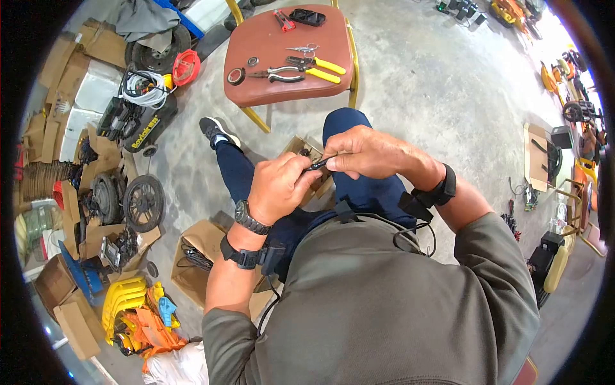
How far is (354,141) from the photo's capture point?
10.17 inches

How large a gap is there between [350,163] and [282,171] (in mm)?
95

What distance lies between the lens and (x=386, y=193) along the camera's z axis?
445 millimetres

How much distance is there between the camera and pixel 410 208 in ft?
0.97

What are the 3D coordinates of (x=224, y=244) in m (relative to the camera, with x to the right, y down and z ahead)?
(-0.149, 0.083, 0.304)

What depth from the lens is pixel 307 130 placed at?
0.90 m

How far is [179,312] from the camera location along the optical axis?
3.753 ft

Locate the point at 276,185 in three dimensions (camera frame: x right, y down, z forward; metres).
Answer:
(-0.048, -0.014, 0.259)

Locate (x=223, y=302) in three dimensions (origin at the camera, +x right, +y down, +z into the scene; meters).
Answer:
(-0.154, 0.184, 0.278)

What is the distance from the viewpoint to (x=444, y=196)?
25.9 cm

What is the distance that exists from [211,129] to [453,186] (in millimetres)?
953

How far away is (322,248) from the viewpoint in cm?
33.8

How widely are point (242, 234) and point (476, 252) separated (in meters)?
0.36

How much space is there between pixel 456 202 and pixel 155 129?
142.0 cm

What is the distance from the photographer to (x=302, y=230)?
50.7 centimetres

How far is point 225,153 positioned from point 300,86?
0.51 metres

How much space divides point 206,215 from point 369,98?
1.06 metres

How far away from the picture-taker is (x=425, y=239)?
882 millimetres
